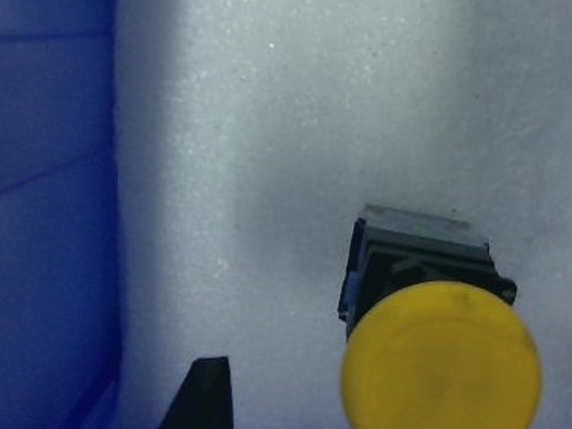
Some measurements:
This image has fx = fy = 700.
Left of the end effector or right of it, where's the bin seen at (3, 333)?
Left.
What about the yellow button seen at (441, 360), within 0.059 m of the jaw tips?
Yes.
